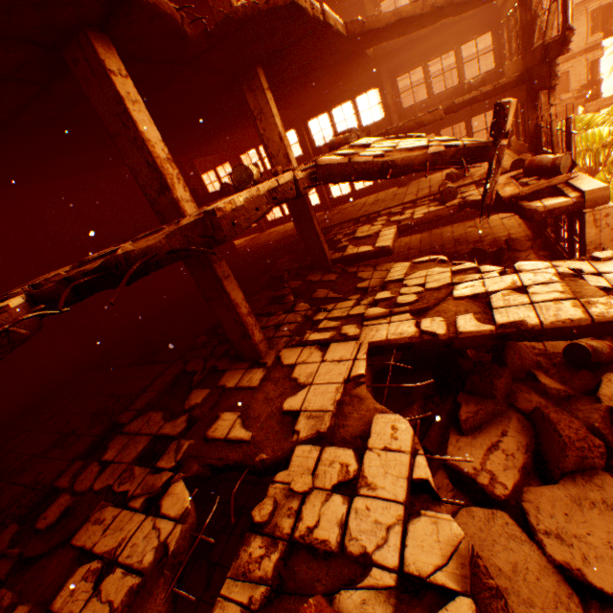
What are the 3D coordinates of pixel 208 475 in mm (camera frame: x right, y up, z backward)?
(-1474, -2538, -4602)

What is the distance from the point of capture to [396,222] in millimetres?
11789

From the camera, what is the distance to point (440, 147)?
508cm

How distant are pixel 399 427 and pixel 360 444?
1.81ft

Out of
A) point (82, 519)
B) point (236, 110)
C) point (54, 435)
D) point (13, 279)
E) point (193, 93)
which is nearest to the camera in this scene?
point (82, 519)

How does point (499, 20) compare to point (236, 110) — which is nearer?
point (236, 110)

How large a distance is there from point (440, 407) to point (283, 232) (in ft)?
47.3

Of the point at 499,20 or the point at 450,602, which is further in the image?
the point at 499,20

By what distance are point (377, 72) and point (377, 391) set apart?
51.5ft

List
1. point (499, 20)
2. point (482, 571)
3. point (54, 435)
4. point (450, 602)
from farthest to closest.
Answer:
point (499, 20)
point (54, 435)
point (482, 571)
point (450, 602)

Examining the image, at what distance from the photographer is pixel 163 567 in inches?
136

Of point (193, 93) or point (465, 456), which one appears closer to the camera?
point (465, 456)

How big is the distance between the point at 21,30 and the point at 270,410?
5.97m

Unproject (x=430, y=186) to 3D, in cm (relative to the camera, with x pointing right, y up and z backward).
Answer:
(579, 561, -1431)

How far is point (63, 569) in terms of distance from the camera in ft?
12.8

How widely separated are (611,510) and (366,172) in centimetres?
594

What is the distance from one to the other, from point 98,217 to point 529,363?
14.3 metres

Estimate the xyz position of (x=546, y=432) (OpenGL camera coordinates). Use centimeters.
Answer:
(381, -200, -487)

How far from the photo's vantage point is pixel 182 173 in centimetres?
1559

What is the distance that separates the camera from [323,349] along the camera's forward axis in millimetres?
5973

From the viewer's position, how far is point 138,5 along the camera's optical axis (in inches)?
160

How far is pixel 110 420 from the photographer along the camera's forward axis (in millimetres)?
6457

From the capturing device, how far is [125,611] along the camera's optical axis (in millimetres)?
3170
